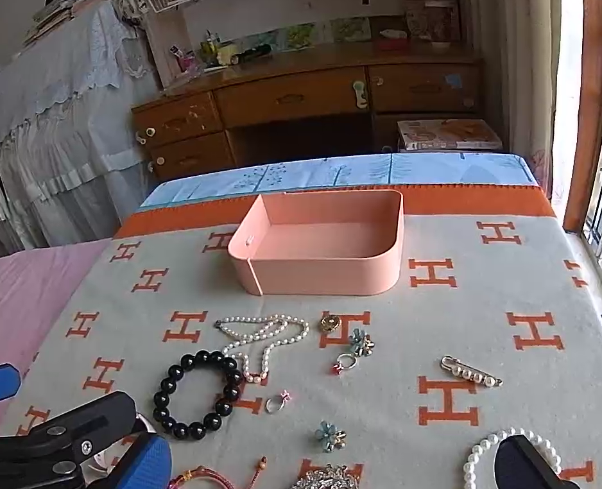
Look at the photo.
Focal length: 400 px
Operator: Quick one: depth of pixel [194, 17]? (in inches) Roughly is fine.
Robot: 63 in.
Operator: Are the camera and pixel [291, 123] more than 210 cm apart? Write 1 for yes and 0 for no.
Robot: 0
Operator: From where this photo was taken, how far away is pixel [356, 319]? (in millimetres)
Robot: 357 mm.
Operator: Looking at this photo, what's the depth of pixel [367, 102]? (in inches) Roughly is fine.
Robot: 46 in.
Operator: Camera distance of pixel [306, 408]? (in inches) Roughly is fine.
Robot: 11 in.
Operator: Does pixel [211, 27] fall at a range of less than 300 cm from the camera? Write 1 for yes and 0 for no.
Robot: 1
